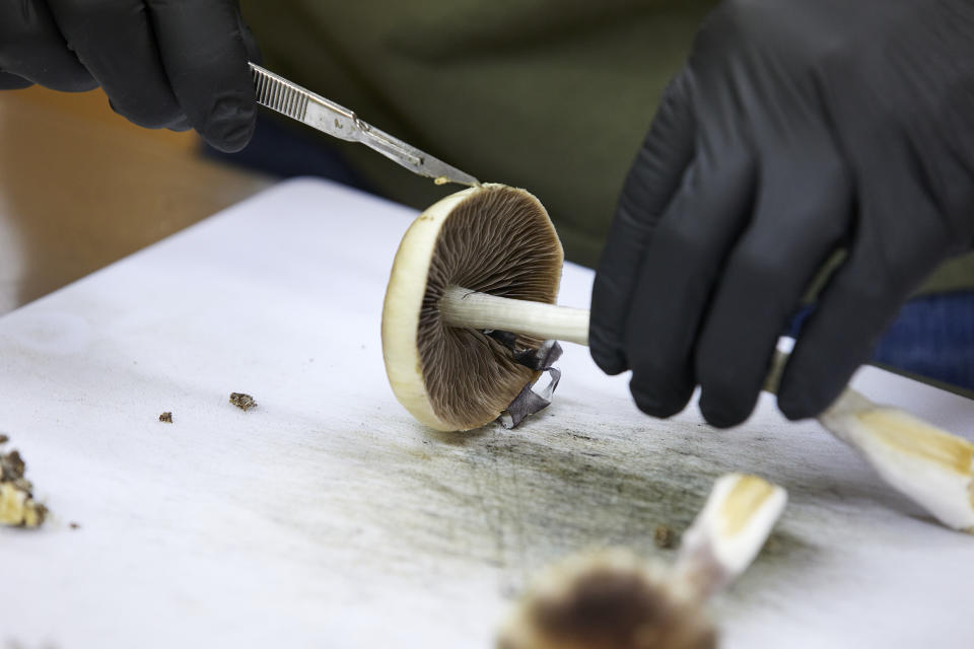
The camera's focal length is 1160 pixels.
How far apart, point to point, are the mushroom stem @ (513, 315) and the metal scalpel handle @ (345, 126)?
Around 66 millimeters.

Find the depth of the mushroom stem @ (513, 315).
Around 283 millimeters.

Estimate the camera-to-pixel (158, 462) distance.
Around 273 millimeters.

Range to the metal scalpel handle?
Around 298 millimeters.

